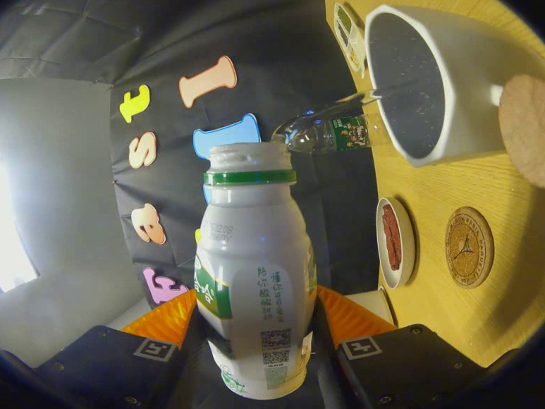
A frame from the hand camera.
- Camera distance of the point at [186, 281] (cm)? Format: JSON
- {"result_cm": 105.7}
- what depth is the point at [339, 307] at
Answer in cm. Format: JSON
- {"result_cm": 10.4}
- How far is the point at [266, 101] from the point at [102, 52] (cm)? Format: JSON
- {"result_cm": 111.8}
- How far is the point at [102, 52] from me, looking through this camera (cm)? Format: JSON
- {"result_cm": 75.7}
- Please report the distance between the lens and the point at [173, 307]. Answer in cm. Format: JSON
- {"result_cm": 10.3}
- Let me know the depth of the point at [266, 101]. Answer in cm. Format: JSON
- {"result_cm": 76.8}
- How far do you reckon the point at [173, 307] is from the point at [339, 307] (cm)? Format: JSON
- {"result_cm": 8.6}
